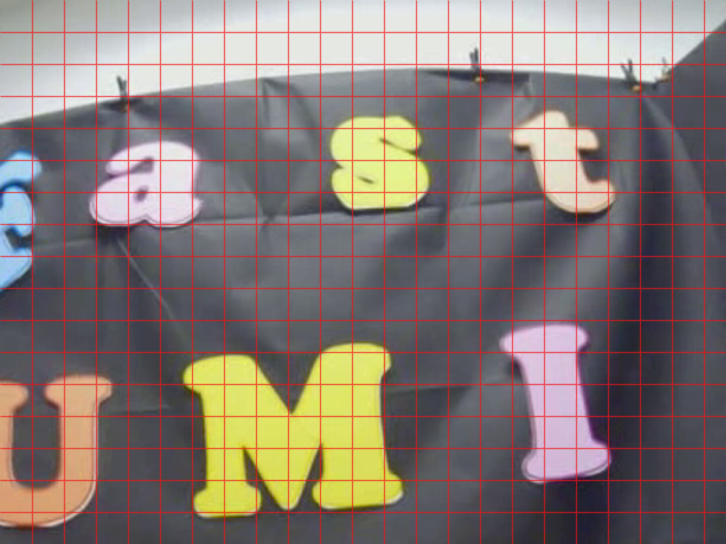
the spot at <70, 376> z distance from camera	97 cm
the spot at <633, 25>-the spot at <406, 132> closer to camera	the spot at <406, 132>
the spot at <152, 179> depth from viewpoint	116 cm
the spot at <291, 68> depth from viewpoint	145 cm
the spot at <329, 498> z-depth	91 cm
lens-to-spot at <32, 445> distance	91 cm
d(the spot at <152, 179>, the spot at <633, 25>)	151 cm
